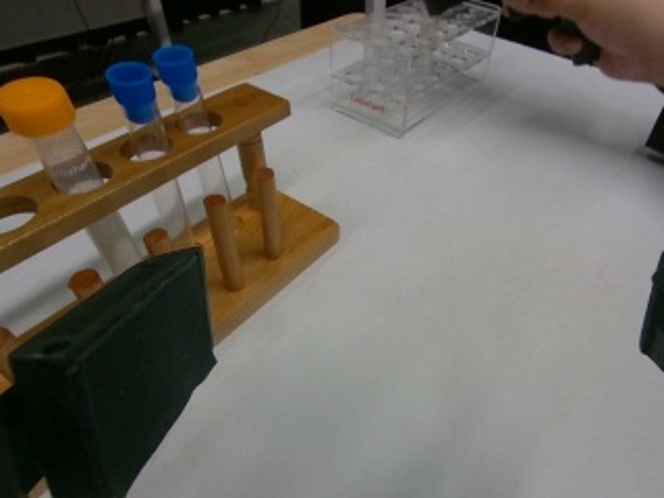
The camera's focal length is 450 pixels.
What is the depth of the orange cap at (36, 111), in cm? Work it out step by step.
Physical size ≈ 2.1 cm
Endpoints: (21, 79), (47, 133)
Apparent size = √((47 − 21)² + (133 − 79)²) = 60 px
Distance = focal length × physical size / apparent size = 450 × 2.1 / 60 = 15.8 cm
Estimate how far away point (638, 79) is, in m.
0.352
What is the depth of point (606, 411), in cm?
21.7
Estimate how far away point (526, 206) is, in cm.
32.8
